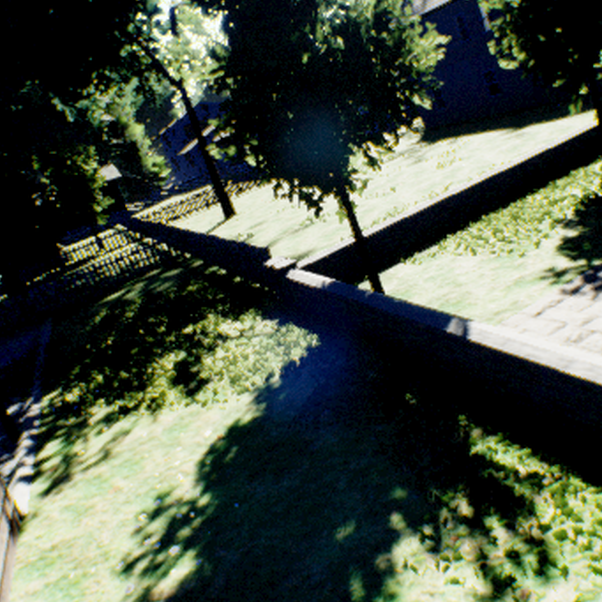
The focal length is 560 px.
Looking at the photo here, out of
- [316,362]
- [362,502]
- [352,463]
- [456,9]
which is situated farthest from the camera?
[456,9]

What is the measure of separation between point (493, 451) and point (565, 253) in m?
5.42

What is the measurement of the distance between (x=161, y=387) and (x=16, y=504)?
3.17m

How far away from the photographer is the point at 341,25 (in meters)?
9.07

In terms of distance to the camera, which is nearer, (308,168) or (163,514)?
(163,514)

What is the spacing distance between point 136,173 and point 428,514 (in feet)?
218

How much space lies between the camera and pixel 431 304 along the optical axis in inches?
396

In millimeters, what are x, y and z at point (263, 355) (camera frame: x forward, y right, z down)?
(10602, -671, 945)

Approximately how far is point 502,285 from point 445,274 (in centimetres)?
158

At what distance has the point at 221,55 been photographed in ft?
32.0

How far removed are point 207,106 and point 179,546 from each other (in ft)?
253

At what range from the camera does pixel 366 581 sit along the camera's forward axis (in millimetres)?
5162

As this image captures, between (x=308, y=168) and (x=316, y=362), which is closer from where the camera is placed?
(x=316, y=362)

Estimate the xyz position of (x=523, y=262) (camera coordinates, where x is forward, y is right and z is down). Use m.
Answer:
(10.28, 4.10, -0.76)

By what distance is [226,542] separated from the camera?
632 centimetres

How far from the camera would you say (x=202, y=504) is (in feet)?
23.4

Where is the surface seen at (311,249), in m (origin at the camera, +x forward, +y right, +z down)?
(17.12, 0.34, -1.64)

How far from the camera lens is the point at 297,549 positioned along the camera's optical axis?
5827 mm

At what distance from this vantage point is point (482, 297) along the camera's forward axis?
9.53 meters

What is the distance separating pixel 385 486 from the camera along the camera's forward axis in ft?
20.2

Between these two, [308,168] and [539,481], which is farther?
[308,168]

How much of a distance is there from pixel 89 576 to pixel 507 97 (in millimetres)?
31256

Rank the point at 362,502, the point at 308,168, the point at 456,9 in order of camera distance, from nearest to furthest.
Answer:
1. the point at 362,502
2. the point at 308,168
3. the point at 456,9
